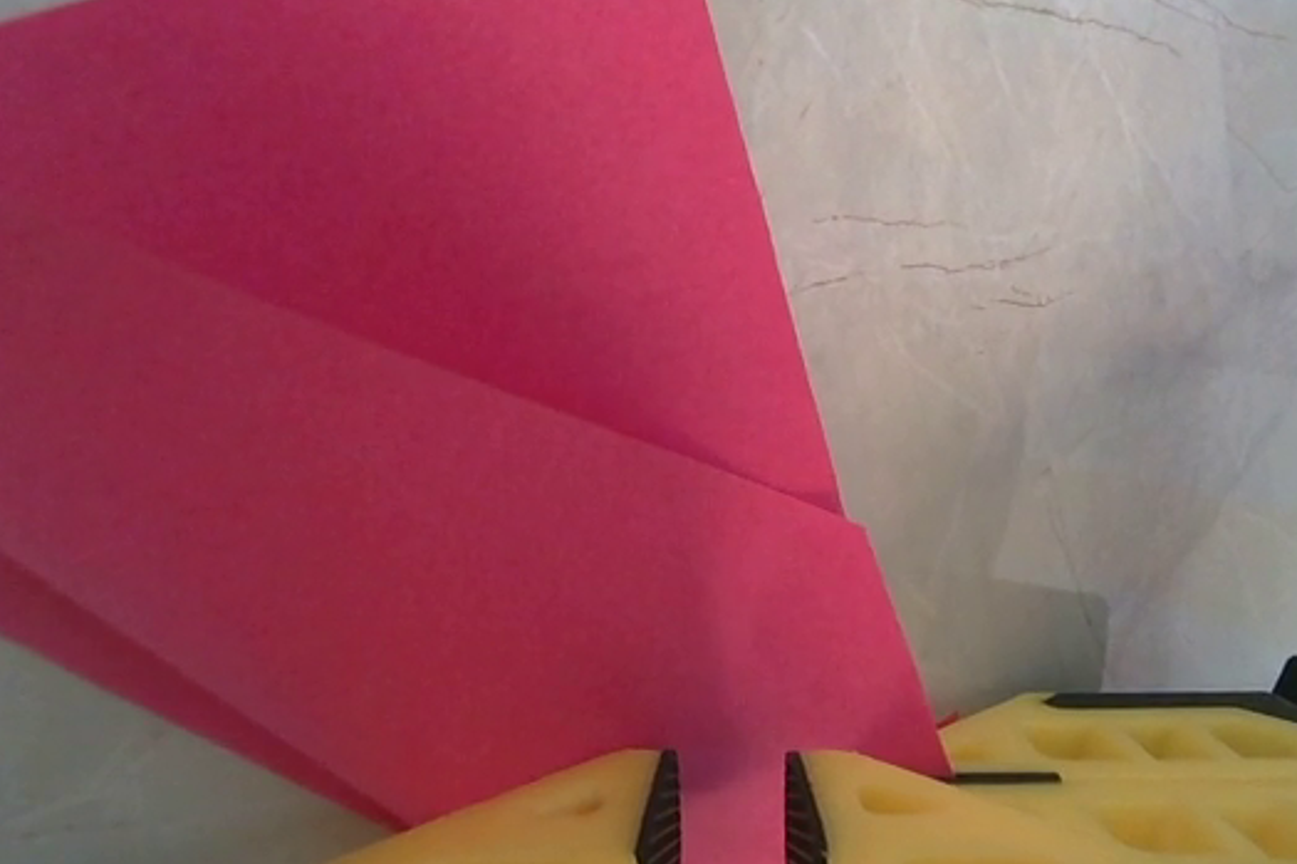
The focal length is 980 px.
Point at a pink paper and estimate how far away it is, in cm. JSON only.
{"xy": [454, 587], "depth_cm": 7.9}
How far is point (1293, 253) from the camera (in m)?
0.176
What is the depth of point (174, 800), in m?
0.071
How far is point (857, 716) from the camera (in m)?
0.105
